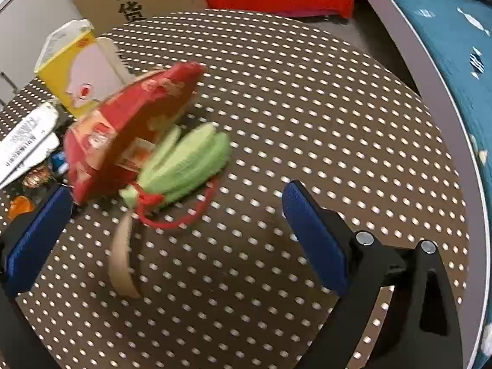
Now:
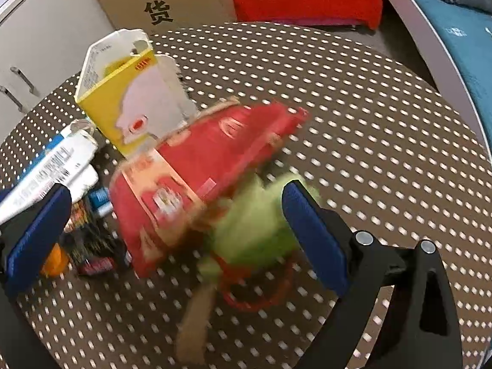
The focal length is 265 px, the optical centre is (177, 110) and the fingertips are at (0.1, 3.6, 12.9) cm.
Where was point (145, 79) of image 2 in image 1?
[87, 54]
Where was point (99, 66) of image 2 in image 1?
[56, 49]
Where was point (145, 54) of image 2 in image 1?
[85, 35]
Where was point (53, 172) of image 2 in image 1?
[23, 137]
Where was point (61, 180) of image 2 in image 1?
[29, 143]
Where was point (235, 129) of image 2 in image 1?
[152, 86]
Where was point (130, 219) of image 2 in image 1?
[72, 160]
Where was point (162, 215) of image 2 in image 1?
[93, 150]
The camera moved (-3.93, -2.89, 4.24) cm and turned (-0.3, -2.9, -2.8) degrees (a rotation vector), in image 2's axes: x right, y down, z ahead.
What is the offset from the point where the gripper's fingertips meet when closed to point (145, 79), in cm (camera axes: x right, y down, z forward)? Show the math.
In image 1: (87, 54)
Lens distortion: too large to triangulate
Estimated depth ~ 15.5 cm
Right of the camera = (x - centre x) * depth / focal length = (145 - 177) * 15.5 / 265 = -1.9 cm
Down from the camera = (y - centre y) * depth / focal length = (79 - 110) * 15.5 / 265 = -1.8 cm
From the fingertips = (right, down, depth) - fingertips = (-1.9, -1.8, 15.5) - (0.1, 3.6, 12.9) = (-2.0, -5.4, 2.6) cm
Between the fingers? no
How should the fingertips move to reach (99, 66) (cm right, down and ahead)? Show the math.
In image 1: (56, 49)
Lens distortion: too large to triangulate
Estimated depth ~ 16.0 cm
Right of the camera ~ -4.9 cm
Down from the camera ~ -2.8 cm
From the fingertips = (right, down, depth) - fingertips = (-4.9, -2.8, 16.0) - (0.1, 3.6, 12.9) = (-5.0, -6.4, 3.1) cm
Between the fingers? no
